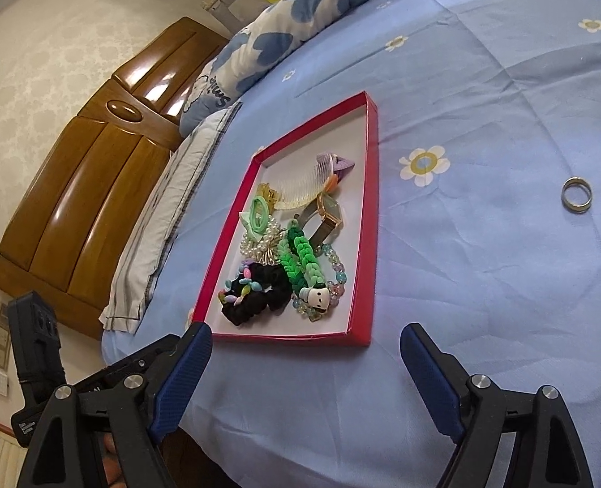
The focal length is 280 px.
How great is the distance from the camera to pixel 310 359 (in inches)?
7.54

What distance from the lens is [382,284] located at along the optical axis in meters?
0.185

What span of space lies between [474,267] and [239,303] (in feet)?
0.688

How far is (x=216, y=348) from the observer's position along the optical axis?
277 mm

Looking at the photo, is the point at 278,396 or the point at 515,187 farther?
the point at 278,396

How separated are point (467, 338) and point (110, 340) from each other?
81.6 cm

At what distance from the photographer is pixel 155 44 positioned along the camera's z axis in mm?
1055

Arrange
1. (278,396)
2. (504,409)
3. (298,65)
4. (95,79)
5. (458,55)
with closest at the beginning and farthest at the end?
(504,409)
(278,396)
(458,55)
(298,65)
(95,79)

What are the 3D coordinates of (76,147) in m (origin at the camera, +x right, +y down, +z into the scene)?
(-0.896, -0.392, 0.782)

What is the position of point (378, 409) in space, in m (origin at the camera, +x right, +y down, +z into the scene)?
(0.046, 0.098, 0.138)

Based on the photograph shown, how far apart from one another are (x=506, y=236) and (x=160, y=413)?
19.1 centimetres

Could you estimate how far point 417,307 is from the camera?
0.158 meters

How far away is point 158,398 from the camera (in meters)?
0.065

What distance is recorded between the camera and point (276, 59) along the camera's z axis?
0.763 metres

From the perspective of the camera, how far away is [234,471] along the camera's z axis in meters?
0.175

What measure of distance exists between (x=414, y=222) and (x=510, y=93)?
0.543 feet

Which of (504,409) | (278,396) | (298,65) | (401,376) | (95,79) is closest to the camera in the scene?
(504,409)

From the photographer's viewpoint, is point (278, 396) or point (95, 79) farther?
point (95, 79)

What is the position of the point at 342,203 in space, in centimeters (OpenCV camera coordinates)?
(4.1, -3.9, 26.1)

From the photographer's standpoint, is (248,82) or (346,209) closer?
(346,209)

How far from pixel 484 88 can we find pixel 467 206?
14.5 centimetres

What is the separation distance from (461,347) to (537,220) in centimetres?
9.2

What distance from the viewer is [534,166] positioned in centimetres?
13.6
